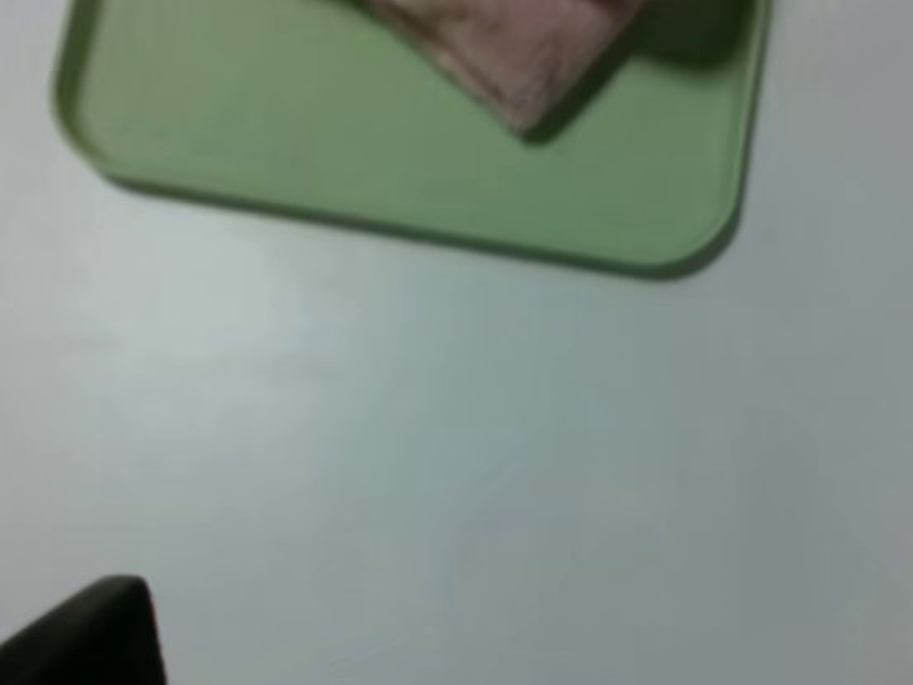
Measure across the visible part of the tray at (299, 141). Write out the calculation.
True size ≈ 26.4 cm
Edge pixels: (70, 134), (750, 134)
Apparent size = 750 − 70 = 680 px
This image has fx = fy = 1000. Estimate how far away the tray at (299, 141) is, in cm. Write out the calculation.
Distance = focal length × true size / apparent size = 1000 × 26.4 / 680 = 38.8 cm
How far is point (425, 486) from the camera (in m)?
0.38
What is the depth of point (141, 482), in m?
0.38
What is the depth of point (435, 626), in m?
0.37
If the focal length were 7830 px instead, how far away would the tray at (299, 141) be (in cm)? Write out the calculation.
Distance = focal length × true size / apparent size = 7830 × 26.4 / 680 = 304.0 cm
